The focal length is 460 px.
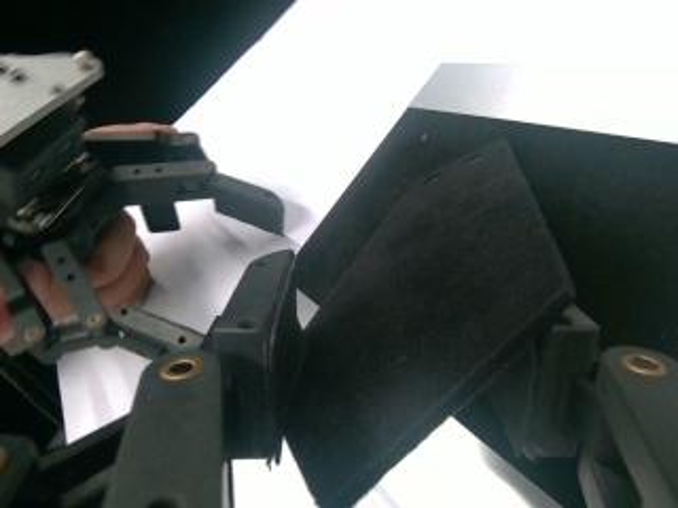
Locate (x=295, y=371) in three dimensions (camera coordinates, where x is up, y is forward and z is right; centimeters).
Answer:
(-2.4, 9.5, -0.9)

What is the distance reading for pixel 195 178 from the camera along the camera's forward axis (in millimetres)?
230

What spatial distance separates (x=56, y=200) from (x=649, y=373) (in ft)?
0.726

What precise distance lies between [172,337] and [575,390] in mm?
143

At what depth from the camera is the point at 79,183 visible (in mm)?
210

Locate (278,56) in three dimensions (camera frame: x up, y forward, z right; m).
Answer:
(0.181, 0.420, -0.055)

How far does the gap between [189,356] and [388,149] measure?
6.35 inches

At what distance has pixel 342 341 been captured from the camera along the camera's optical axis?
0.096 metres

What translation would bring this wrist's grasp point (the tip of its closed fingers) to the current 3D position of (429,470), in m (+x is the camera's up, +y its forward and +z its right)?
(-0.056, 0.019, 0.015)

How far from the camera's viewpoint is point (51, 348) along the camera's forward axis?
175 mm

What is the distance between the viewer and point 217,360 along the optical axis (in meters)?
0.069

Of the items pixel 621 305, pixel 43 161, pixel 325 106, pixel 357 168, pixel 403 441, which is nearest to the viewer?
pixel 403 441

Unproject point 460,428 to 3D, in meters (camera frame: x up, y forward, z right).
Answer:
(-0.051, 0.134, 0.036)

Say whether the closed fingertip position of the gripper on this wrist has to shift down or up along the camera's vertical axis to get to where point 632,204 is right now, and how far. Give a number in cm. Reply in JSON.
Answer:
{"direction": "up", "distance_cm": 2.0}

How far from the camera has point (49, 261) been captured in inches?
7.46

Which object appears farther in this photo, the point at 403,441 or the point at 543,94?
the point at 543,94

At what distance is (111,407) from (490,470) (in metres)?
0.196

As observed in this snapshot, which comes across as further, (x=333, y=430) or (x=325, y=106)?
(x=325, y=106)

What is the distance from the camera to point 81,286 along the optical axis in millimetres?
184

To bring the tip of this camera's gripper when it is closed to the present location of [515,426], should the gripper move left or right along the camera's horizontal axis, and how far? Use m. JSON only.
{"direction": "right", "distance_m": 0.020}

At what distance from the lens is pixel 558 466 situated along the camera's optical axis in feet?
0.333

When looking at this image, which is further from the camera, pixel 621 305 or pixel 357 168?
pixel 357 168

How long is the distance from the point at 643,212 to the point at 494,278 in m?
0.064

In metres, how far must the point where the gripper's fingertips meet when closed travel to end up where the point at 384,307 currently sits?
0.017

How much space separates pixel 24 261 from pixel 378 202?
15.4cm

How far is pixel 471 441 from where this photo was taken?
131mm

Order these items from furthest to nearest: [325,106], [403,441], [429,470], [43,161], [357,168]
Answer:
[325,106]
[357,168]
[43,161]
[429,470]
[403,441]
